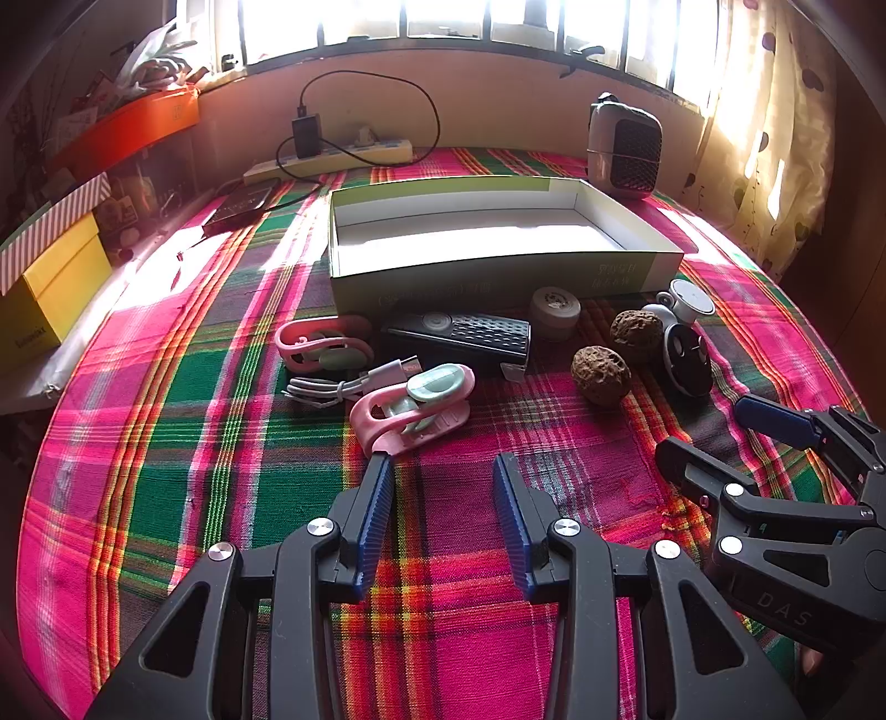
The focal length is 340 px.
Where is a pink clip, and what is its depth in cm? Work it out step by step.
Location: (376, 433)
Endpoints: (355, 433), (470, 391)
Size in pixels = √((470 − 355)² + (433 − 391)²) = 122 px
True size ≈ 4.6 cm
Distance from the camera = focal length × true size ÷ size in pixels = 340 × 4.6 ÷ 122 = 12.8 cm
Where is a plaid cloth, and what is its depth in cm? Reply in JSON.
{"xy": [176, 446], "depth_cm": 12.9}
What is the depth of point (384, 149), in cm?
40.5
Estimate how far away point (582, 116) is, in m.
0.472
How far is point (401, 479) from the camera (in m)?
0.126
